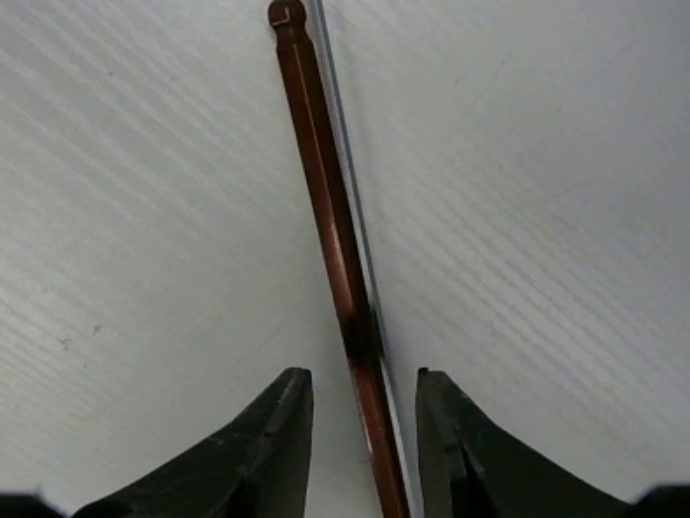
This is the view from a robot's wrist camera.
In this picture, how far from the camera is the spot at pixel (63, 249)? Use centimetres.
15.4 cm.
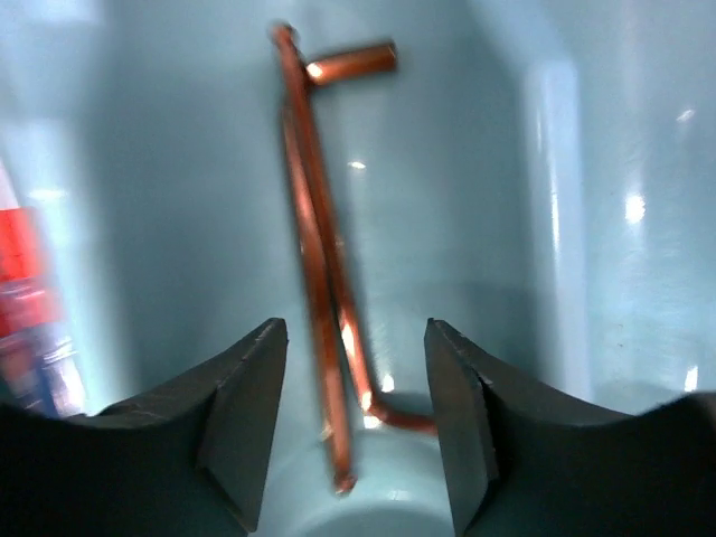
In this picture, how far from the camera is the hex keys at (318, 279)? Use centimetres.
17.2 cm.
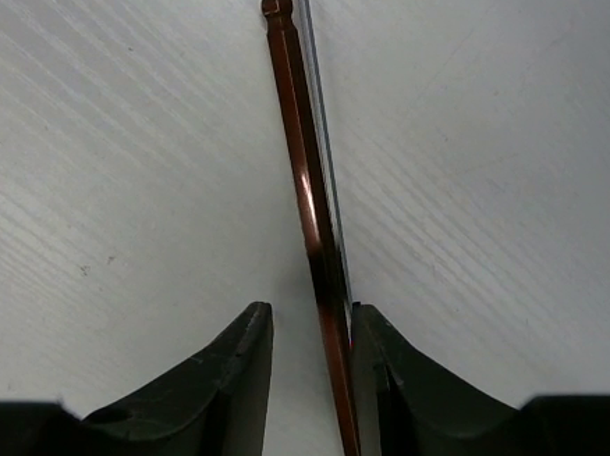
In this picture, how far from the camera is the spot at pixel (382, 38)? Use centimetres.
14.7 cm.
